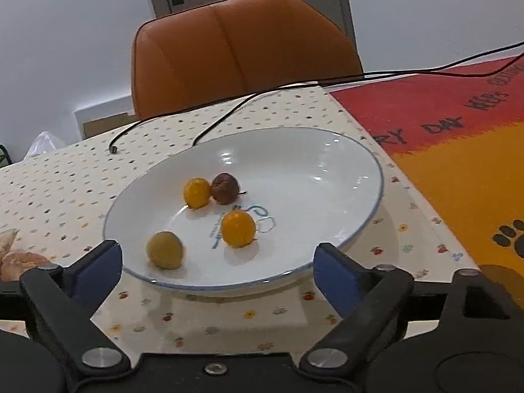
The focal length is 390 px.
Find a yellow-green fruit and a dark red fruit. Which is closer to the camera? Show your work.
Yellow-green fruit: pixel (165, 249), depth ≈ 25.4 cm
Dark red fruit: pixel (226, 188), depth ≈ 31.9 cm
Depths: 25.4 < 31.9
Answer: yellow-green fruit
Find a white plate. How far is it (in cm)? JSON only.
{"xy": [333, 186], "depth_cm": 28.9}
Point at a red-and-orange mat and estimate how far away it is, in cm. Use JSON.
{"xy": [513, 186], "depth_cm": 24.3}
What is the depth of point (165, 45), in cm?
69.6
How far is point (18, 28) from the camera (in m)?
1.63
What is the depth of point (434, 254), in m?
0.21
